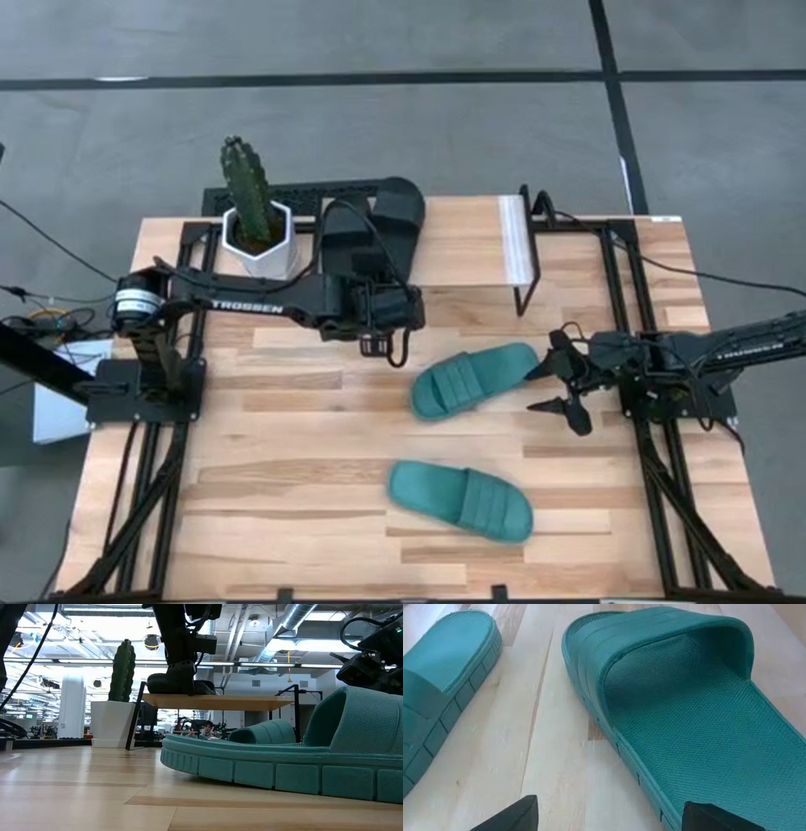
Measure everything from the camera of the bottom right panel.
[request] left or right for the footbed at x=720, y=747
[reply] The footbed at x=720, y=747? right.
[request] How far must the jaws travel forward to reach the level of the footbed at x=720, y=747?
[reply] 5.3 centimetres more.
